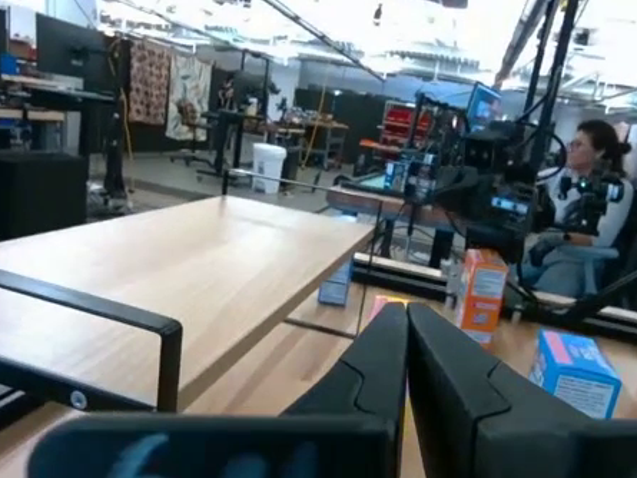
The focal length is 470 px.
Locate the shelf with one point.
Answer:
(151, 275)

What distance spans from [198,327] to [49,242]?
0.16 m

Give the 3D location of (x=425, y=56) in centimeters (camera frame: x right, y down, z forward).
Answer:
(99.0, -167.8, 419.5)

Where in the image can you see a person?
(587, 211)

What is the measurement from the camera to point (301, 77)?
4656 millimetres

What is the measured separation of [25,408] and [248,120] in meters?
4.62

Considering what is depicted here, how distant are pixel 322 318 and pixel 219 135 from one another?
174.33 inches

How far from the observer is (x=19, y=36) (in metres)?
3.52

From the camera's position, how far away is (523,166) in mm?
603

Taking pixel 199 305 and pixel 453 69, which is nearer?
pixel 199 305

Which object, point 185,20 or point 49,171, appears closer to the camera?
point 49,171

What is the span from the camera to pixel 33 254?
0.31m

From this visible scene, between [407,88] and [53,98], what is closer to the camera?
[53,98]

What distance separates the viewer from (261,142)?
4853 mm

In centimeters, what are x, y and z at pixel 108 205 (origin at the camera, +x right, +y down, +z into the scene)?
(-171.5, -27.5, 400.9)

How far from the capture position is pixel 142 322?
171 mm

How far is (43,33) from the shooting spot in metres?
3.48

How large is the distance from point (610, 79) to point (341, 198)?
3.61 metres

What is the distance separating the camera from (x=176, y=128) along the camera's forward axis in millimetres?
4501
